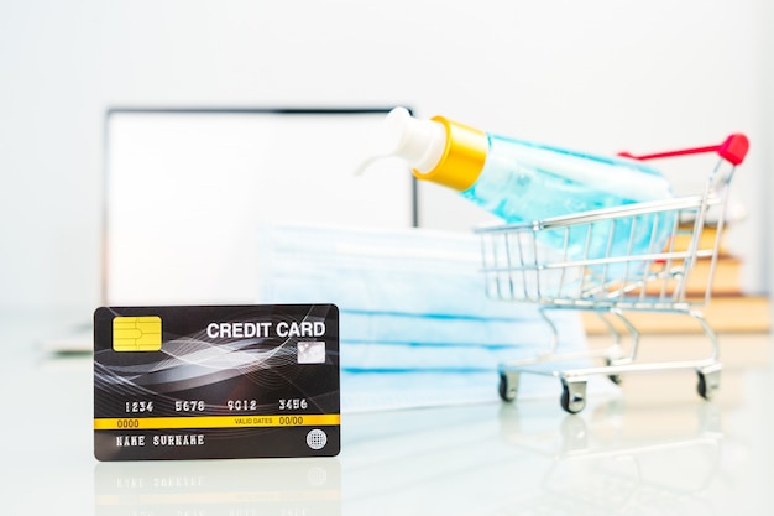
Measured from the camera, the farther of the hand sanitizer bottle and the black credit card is the hand sanitizer bottle.
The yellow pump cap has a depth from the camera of 547 mm.
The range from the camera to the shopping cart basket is 605 mm.
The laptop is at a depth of 1211 mm.
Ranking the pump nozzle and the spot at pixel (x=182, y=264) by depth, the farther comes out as the spot at pixel (x=182, y=264).
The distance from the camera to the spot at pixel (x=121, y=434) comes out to 483 mm.
